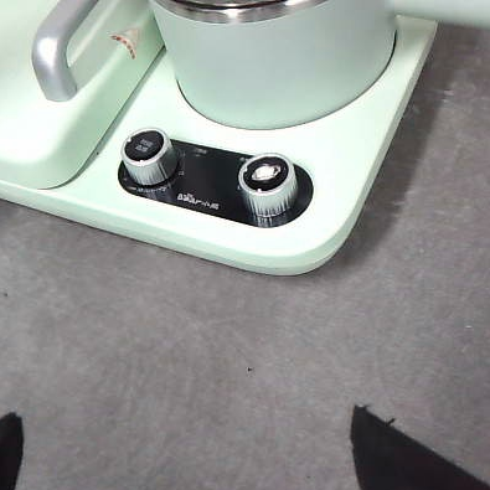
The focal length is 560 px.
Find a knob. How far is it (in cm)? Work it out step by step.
Location: (149, 158)
Endpoints: (136, 131), (161, 181)
Size in pixels = √((161 - 136)² + (181 - 131)²) = 56 px
Real size ≈ 3.7 cm
Depth = focal length · real size / size in pixels = 560 · 3.7 / 56 = 37.0 cm
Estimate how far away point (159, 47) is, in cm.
42.3
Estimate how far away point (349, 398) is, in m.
0.324
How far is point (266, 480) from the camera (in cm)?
31.3
